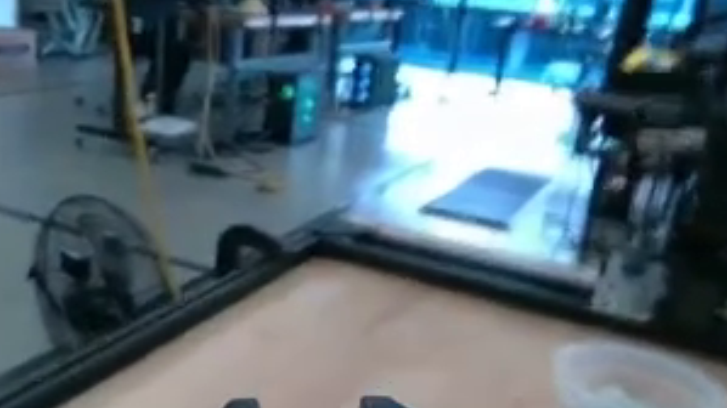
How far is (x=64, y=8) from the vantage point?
6.921 metres

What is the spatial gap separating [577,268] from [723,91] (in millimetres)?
333

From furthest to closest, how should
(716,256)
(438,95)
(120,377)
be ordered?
(438,95) > (716,256) > (120,377)

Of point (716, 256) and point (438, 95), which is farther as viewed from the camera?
point (438, 95)

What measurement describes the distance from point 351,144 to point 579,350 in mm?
4815

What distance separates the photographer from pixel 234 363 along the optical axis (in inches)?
24.01

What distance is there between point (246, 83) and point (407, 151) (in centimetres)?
121.1

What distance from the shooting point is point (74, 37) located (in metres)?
6.971

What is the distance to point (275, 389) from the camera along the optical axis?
0.577 m

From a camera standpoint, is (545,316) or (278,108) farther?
(278,108)

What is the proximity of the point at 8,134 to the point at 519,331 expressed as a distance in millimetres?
5251

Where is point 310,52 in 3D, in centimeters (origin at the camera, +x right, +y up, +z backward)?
(-40.3, 105.6, -566.8)

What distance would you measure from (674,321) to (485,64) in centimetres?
515.2

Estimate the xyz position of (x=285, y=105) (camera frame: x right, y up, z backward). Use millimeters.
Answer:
(-557, 670, -5494)

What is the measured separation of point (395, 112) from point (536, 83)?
101.0 centimetres

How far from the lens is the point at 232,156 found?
5.171 meters

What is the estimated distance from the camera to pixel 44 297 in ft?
6.782

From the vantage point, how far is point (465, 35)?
5789 mm

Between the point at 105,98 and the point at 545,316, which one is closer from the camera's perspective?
the point at 545,316

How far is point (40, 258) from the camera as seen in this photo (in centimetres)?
206.7

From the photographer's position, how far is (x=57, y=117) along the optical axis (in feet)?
19.441

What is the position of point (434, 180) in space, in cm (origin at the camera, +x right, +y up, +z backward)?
(37.0, 12.0, -459.8)

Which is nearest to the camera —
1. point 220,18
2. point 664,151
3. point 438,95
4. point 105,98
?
point 664,151
